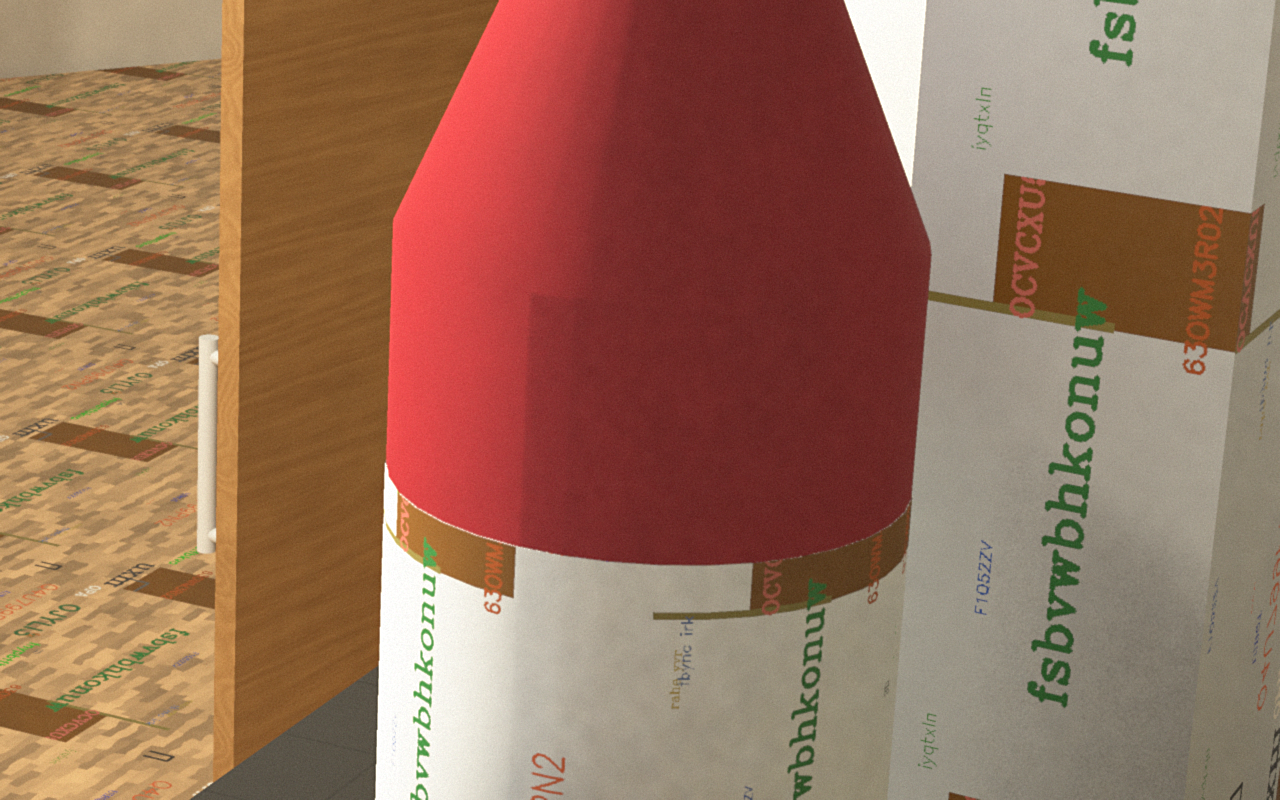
Depth to the spot at (199,606), please. Use centimetres. 243.4
What is the true 3D distance from the spot at (1059,747) to the spot at (199,606) (centimetres)? 198.7
Give me the direct distance from the spot at (592,677) to the spot at (735,61). Use centimetres. 8.5
how far is it the spot at (474,665) to the spot at (1033,135)
Use centimetres. 11.6
The spot at (474,665) — depth (centimetres)? 43.4
